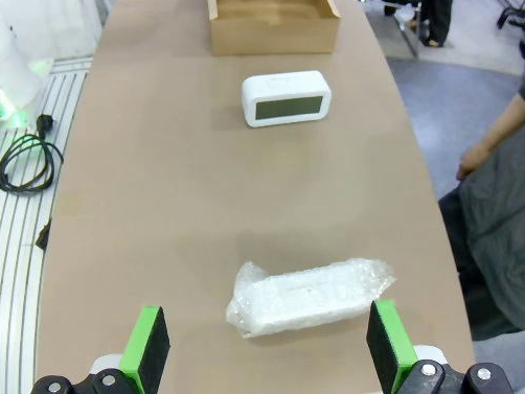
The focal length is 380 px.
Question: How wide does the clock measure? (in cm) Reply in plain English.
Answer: Roughly 8.1 cm.

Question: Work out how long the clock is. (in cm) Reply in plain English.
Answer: 13.8 cm.

